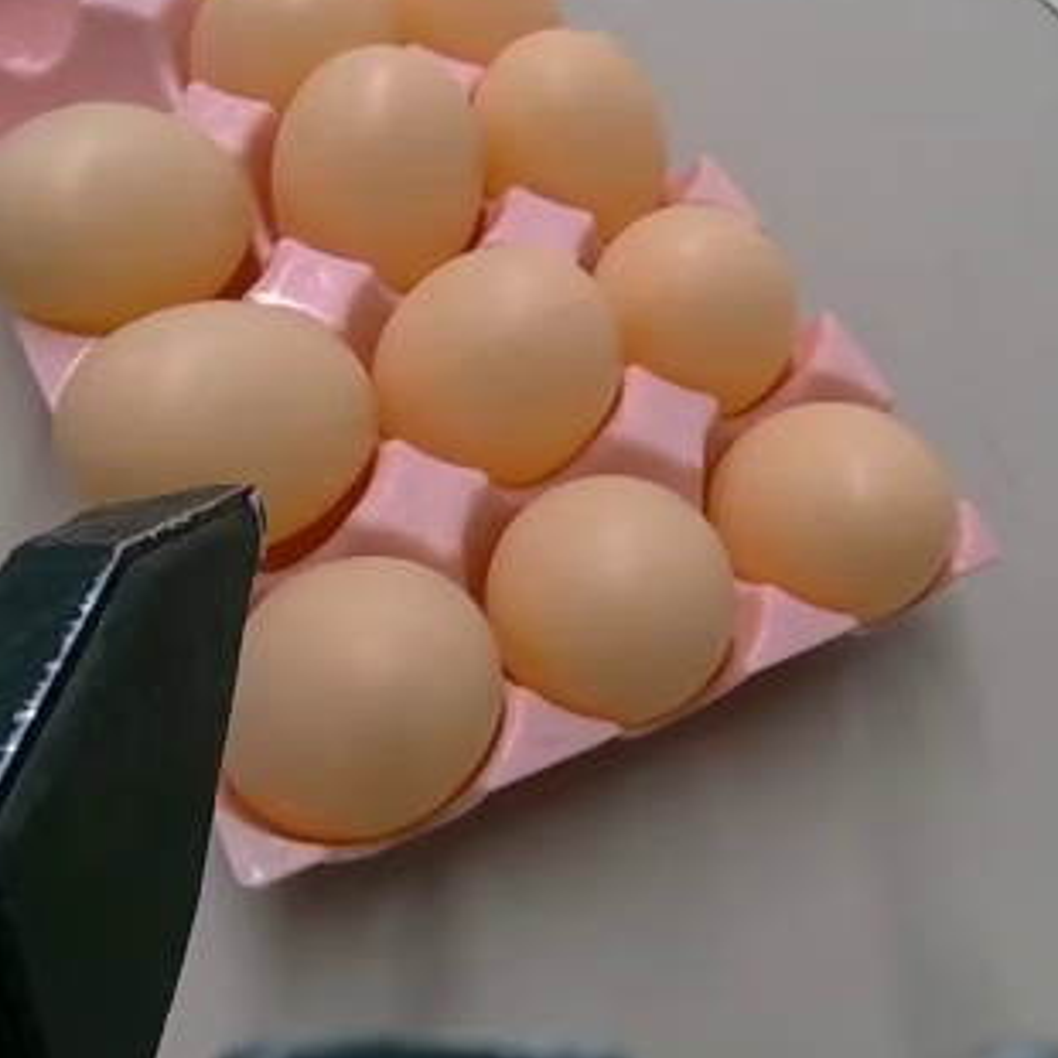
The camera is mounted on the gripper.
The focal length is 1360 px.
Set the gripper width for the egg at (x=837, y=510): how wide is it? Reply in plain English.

0.041 meters or so.

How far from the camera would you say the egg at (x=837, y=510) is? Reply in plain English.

0.221 meters.

